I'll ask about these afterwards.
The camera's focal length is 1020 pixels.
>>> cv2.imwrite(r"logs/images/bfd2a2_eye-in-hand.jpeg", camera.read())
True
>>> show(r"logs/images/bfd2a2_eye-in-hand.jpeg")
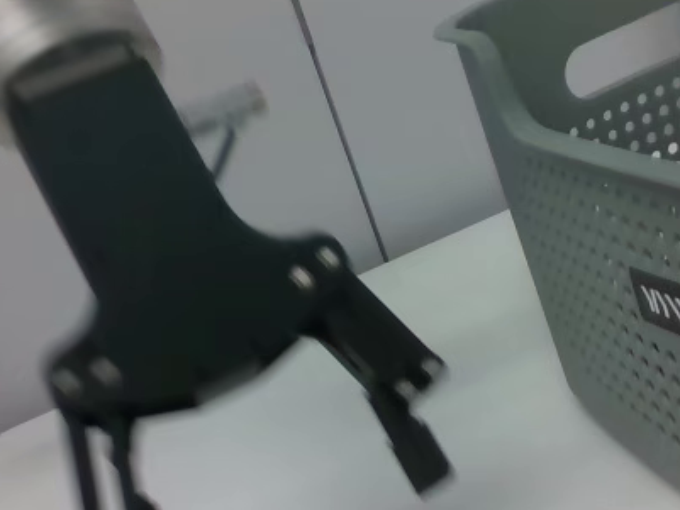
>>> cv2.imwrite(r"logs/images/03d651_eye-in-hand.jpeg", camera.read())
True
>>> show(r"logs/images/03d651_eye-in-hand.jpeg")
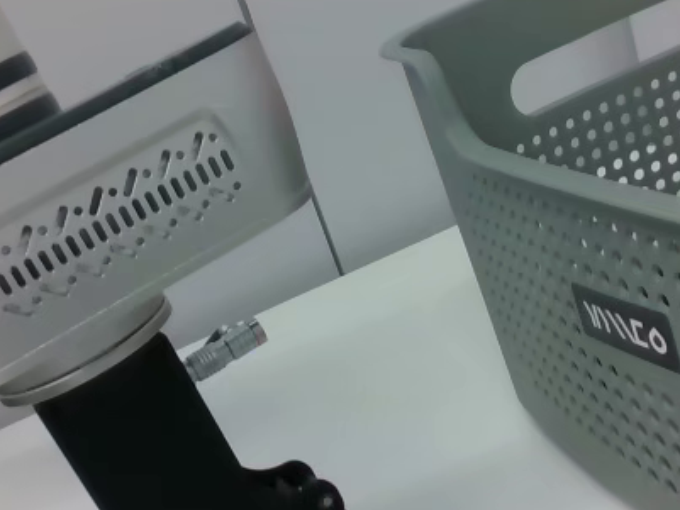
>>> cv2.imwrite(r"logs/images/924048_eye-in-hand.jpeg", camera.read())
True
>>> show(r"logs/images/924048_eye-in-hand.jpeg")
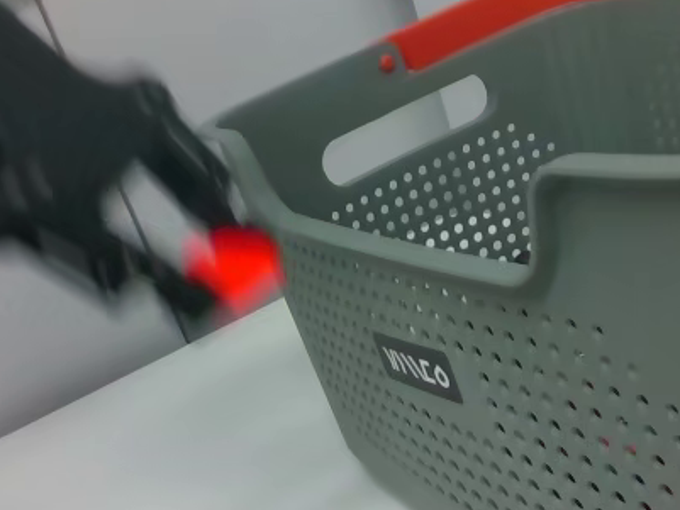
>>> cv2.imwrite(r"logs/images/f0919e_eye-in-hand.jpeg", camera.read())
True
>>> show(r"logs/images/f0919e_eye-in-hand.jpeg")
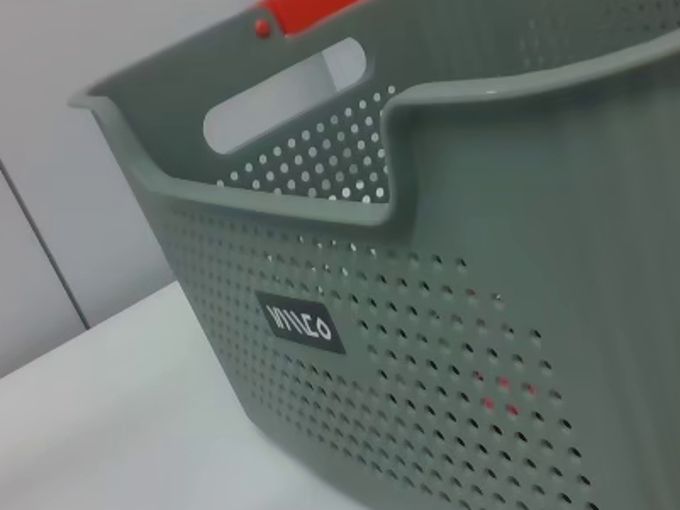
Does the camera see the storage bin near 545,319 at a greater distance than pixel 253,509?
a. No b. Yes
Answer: a
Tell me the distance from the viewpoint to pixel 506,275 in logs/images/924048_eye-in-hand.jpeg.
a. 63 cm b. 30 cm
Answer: b
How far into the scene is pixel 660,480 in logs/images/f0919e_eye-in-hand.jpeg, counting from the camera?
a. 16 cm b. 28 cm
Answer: b
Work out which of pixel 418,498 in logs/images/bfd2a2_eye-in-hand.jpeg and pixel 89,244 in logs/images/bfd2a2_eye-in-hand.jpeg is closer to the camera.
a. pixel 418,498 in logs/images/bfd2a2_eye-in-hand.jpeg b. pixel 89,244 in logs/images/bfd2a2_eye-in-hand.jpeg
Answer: b
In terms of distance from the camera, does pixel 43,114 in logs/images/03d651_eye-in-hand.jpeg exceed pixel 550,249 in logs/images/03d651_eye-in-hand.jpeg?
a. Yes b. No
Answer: b
